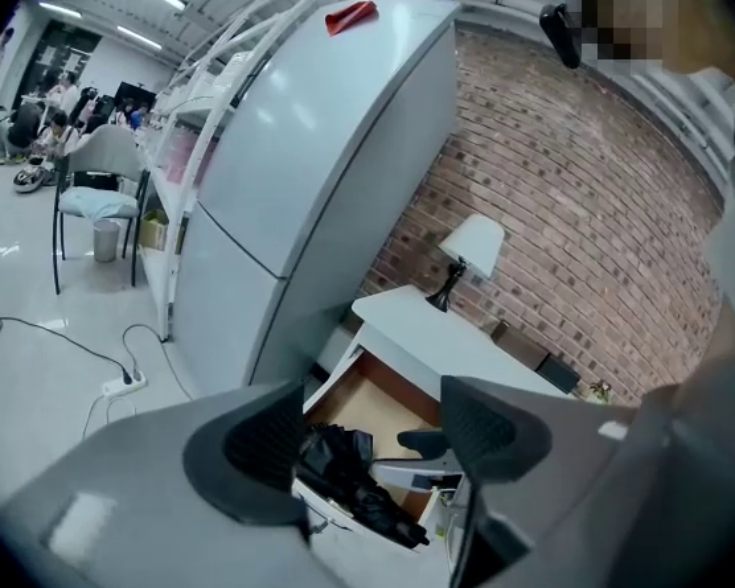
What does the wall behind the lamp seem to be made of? Brick
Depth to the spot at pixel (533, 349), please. The depth is 23.9 in.
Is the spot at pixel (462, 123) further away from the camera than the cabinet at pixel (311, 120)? Yes.
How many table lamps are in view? One
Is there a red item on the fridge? Yes, a red item is on the fridge.
